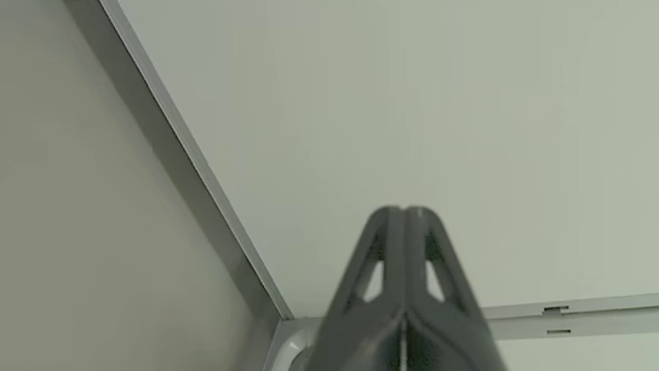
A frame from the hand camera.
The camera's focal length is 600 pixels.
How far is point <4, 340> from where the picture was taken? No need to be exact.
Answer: 563 millimeters
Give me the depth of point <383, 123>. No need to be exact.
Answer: 674 millimeters
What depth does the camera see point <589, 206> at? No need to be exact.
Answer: 683 millimeters
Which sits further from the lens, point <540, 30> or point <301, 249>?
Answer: point <301, 249>
